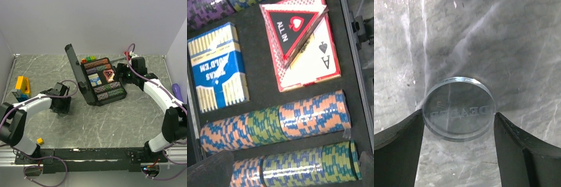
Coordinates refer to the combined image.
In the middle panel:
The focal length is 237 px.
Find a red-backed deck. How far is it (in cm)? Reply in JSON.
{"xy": [317, 64], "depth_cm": 23.2}
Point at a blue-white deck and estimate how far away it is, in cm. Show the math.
Pixel: (217, 67)
Edges: (210, 30), (225, 106)
Size in pixels = sqrt((225 - 210)^2 + (106 - 30)^2) = 77 px
True size ≈ 9.0 cm
Depth = focal length * true size / size in pixels = 237 * 9.0 / 77 = 27.7 cm
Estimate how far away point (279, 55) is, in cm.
24.1
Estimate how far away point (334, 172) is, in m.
0.226
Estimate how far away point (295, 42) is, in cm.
23.2
